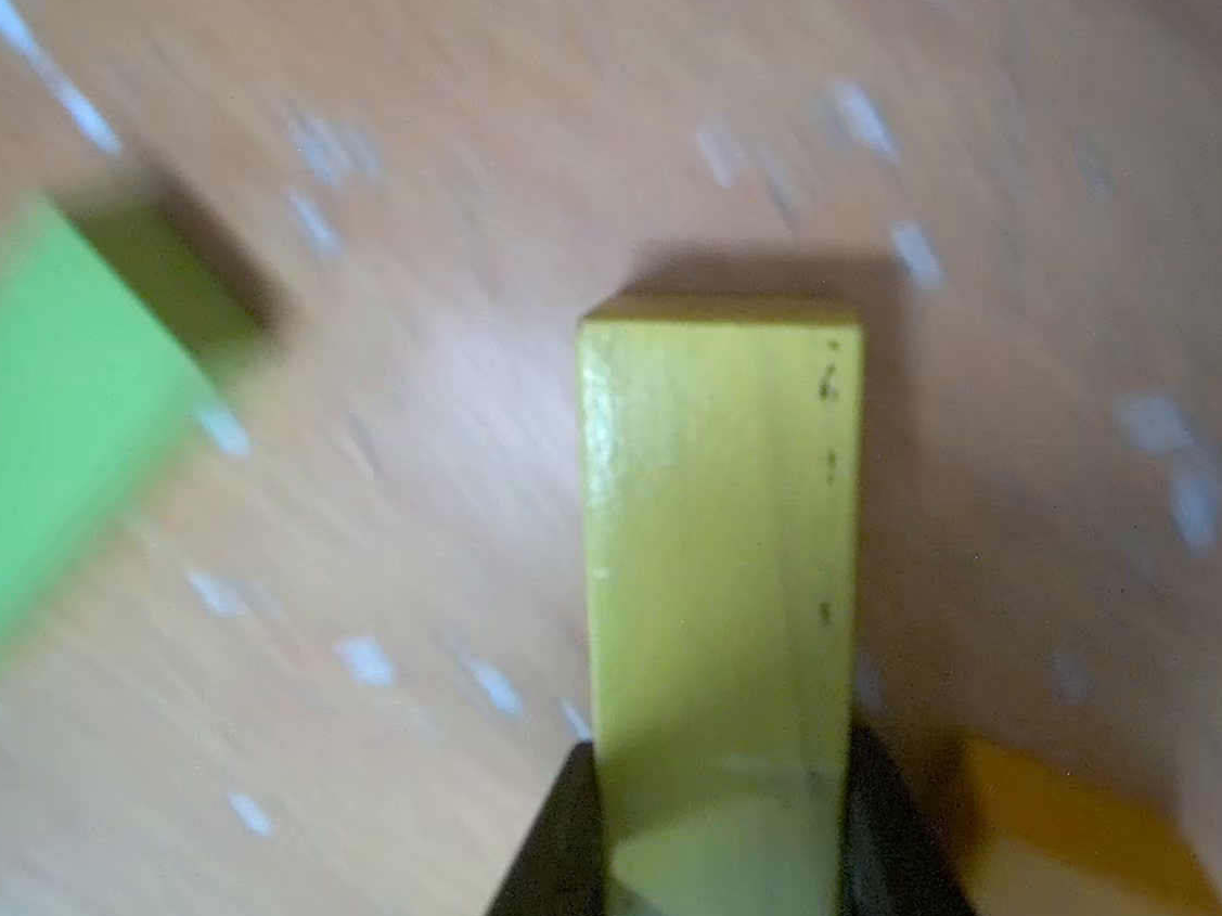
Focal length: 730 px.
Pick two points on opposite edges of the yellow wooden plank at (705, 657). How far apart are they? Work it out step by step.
Physical size ~ 2.8 cm
Endpoints: (592, 657), (850, 657)
Size in pixels = 850 - 592 = 258 px
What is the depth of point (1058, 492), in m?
0.084
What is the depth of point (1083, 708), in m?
0.089
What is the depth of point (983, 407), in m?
0.083
